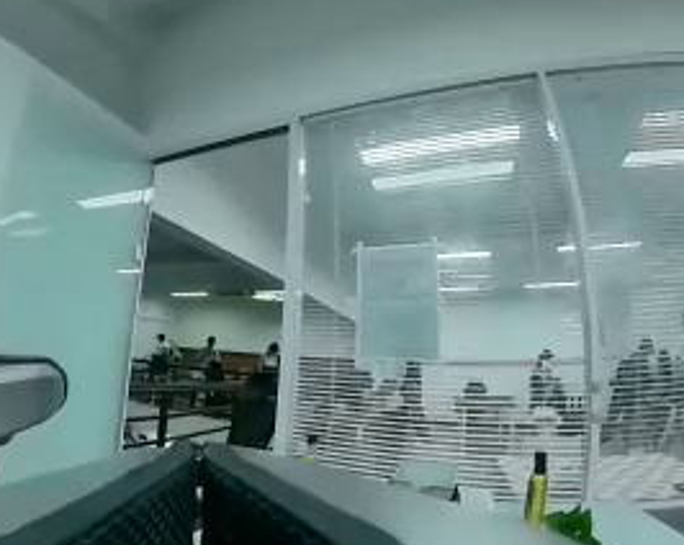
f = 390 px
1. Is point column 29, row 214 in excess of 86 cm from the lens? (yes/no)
yes
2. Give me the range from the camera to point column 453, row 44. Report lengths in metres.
1.660 m
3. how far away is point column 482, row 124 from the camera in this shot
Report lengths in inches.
62.0 in
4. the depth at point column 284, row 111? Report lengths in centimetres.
181.7 cm
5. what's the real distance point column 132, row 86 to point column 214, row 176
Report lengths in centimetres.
82.0 cm
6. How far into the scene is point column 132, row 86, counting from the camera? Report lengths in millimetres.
2075 mm
